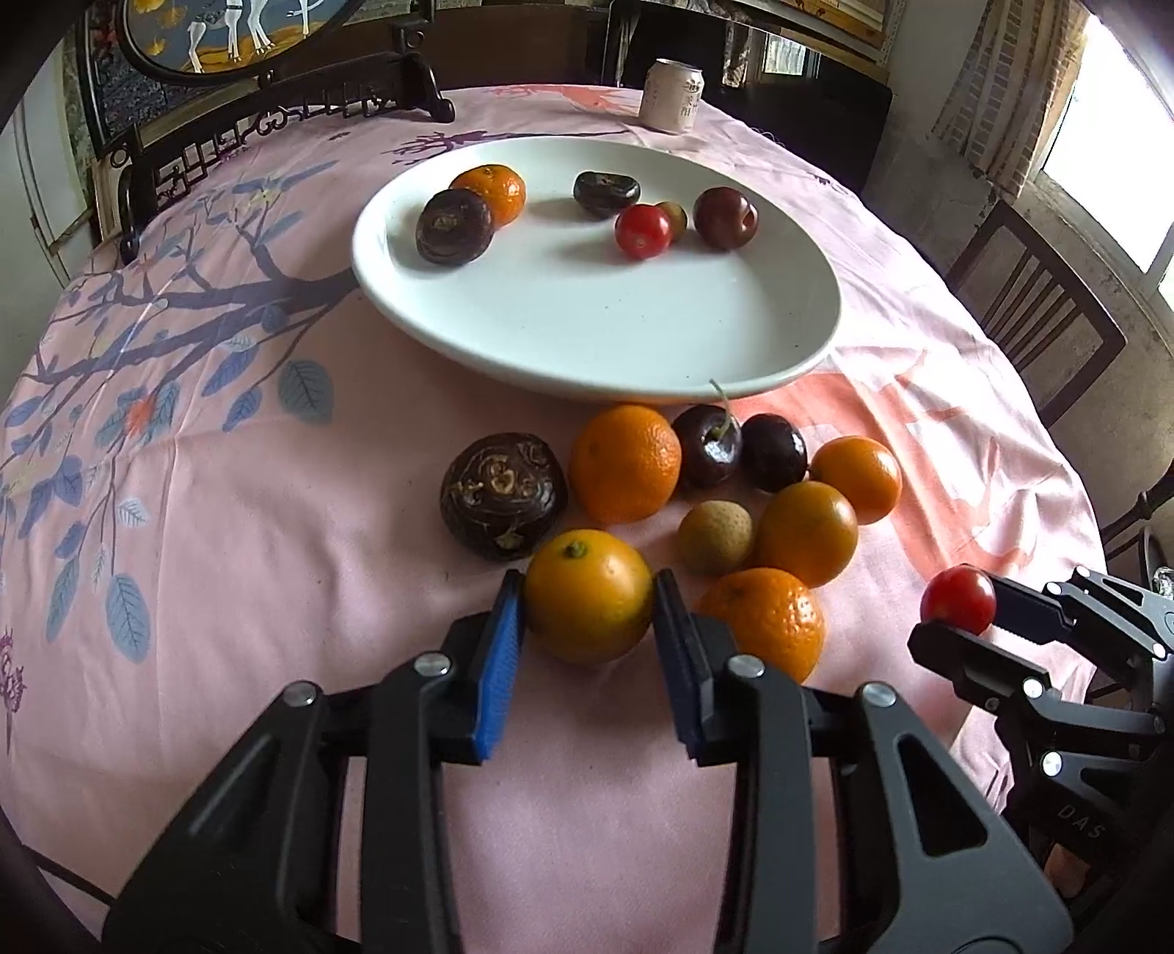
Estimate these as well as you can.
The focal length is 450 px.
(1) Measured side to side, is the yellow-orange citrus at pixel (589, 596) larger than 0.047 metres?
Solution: no
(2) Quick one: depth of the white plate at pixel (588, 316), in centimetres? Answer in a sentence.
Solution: Looking through the camera, the white plate at pixel (588, 316) is about 19.6 centimetres away.
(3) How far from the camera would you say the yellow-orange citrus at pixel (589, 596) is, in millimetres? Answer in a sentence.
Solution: From the lens, the yellow-orange citrus at pixel (589, 596) is about 104 millimetres away.
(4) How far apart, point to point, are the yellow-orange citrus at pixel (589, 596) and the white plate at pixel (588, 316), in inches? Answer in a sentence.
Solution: The distance separating the yellow-orange citrus at pixel (589, 596) and the white plate at pixel (588, 316) is roughly 5.3 inches.
